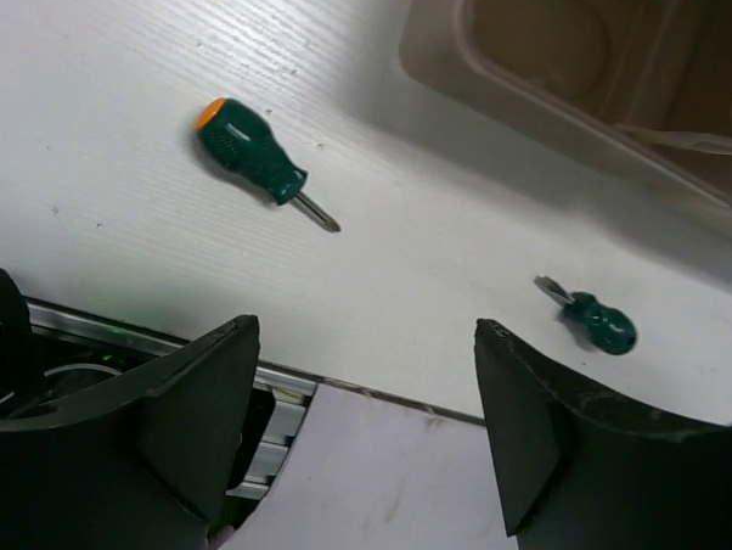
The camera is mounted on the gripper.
> If you crop this photo a little at a time from the top edge, which of the orange cap near x=210, y=113 or the metal rail near x=110, y=337 gets cut off first?
the orange cap
> If y grows downward from the top of the photo, does the metal rail near x=110, y=337 have a smaller y than the orange cap near x=210, y=113?
no
> If the orange cap near x=210, y=113 were shoved to the right across the picture, would it head toward the edge or the middle?
the middle
